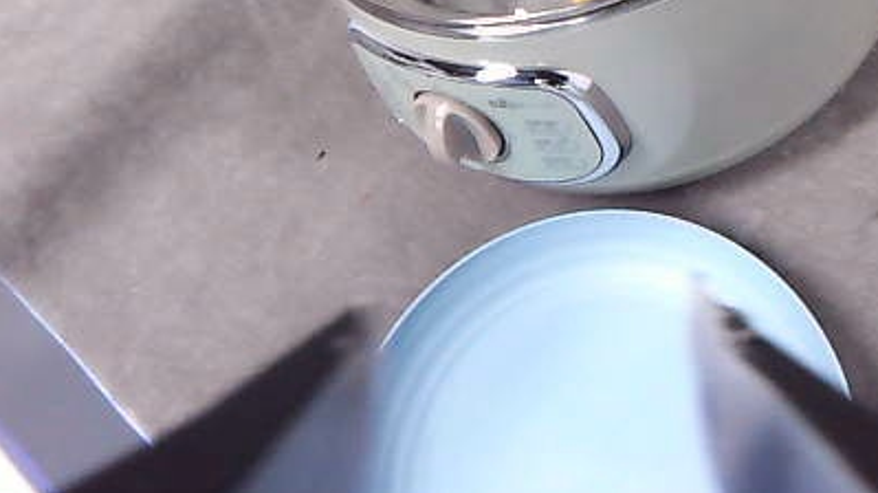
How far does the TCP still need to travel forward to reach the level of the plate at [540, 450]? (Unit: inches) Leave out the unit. 8
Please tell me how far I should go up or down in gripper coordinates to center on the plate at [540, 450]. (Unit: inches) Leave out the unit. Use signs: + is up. -7
